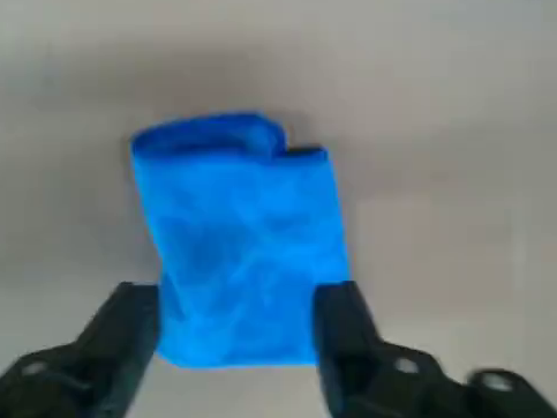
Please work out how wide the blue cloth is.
I'd put it at 10.2 centimeters.

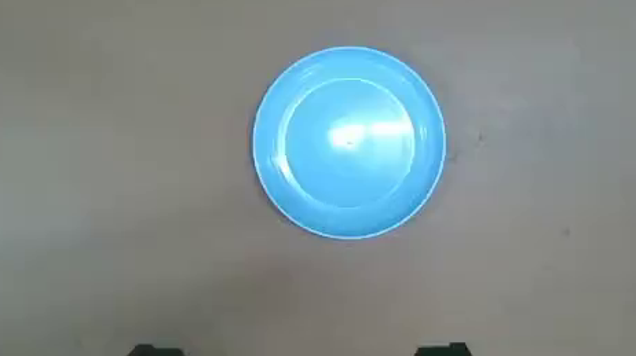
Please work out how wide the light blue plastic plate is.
I'd put it at 19.7 centimeters.

